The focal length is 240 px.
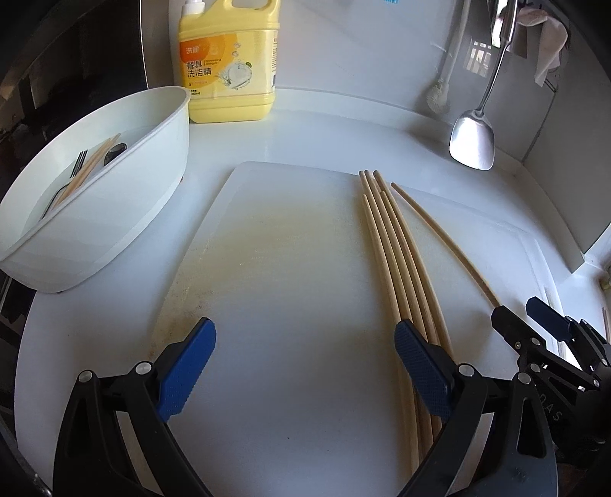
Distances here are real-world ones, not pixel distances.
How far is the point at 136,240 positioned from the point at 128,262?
2.1 cm

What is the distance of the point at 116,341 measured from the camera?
0.110 m

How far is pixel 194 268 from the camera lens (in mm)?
139

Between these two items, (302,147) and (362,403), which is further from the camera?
(302,147)

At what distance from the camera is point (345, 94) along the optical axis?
0.314 metres

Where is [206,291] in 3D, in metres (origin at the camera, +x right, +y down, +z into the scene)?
(-0.059, 0.021, 0.131)

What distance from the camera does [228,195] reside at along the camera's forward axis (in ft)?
0.597

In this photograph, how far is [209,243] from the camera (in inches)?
5.96

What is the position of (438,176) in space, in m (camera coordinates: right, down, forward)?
(0.175, -0.104, 0.258)

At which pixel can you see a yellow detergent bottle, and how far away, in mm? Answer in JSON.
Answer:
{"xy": [229, 65], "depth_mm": 218}

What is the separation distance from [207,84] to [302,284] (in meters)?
0.299

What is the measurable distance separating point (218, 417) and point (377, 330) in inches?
3.88

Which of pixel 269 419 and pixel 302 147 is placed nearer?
pixel 269 419

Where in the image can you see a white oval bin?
(99, 184)

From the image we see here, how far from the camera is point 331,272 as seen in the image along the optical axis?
0.146m

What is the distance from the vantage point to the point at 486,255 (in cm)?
17.0

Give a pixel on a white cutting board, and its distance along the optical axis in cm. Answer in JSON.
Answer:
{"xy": [286, 287], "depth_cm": 13.8}

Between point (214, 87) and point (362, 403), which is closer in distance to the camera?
point (362, 403)

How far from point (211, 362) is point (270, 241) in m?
0.086

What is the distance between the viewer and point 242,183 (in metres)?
0.192
